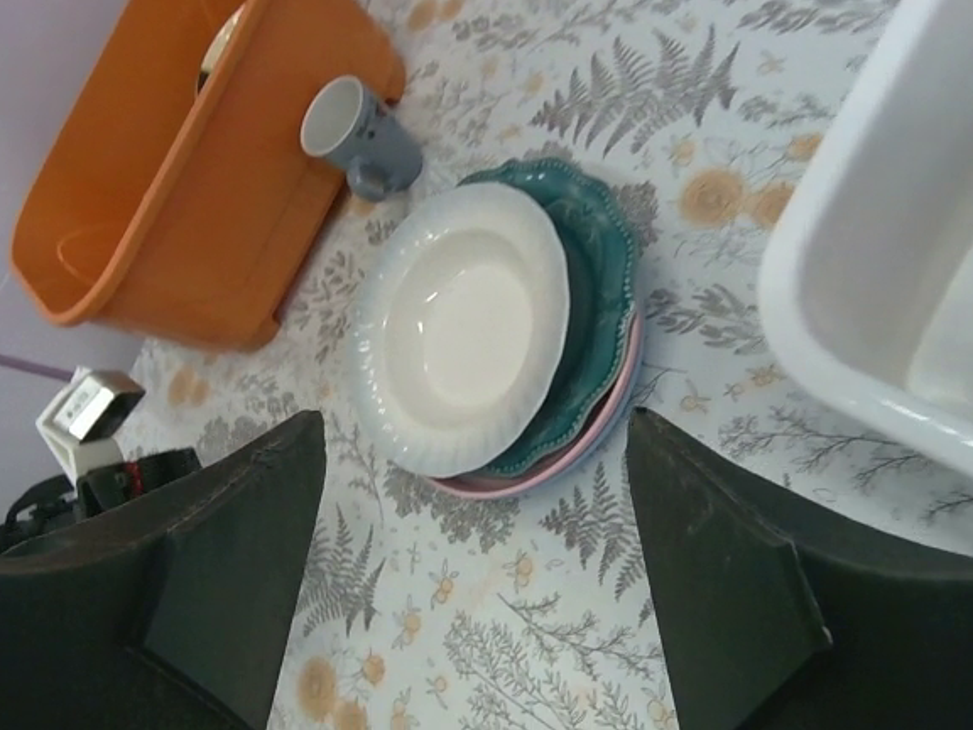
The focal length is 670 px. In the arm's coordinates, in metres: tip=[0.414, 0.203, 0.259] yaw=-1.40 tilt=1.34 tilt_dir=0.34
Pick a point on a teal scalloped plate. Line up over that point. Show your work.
Teal scalloped plate: pixel (576, 200)
Going straight down, the gripper lands at: (760, 535)
Gap right in the picture ≈ -0.063 m
Gap up in the picture ≈ 0.194 m
Picture right, in the arm's axes = (cos(yaw), sin(yaw)) = (cos(-1.40), sin(-1.40)) = (0.170, -0.985)
Picture up, in the arm's axes = (-sin(yaw), cos(yaw)) = (0.985, 0.170)
Move = gap right × picture right + gap up × picture up = -0.063 × (0.170, -0.985) + 0.194 × (0.985, 0.170) = (0.180, 0.095) m
New position = tip + move = (0.414, 0.203) + (0.180, 0.095) = (0.594, 0.298) m
Distance to move = √(0.180² + 0.095²) = 0.204 m
Lined up to begin with (within 0.02 m)? 0.204 ≥ 0.02, so no
